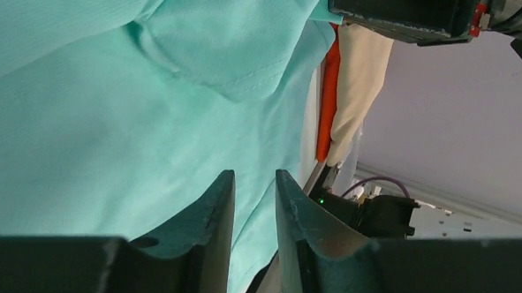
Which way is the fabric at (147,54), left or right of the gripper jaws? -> left
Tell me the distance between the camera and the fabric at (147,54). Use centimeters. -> roughly 14.9 centimetres
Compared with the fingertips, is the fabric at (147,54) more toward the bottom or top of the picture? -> top
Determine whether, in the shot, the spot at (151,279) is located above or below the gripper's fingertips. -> below
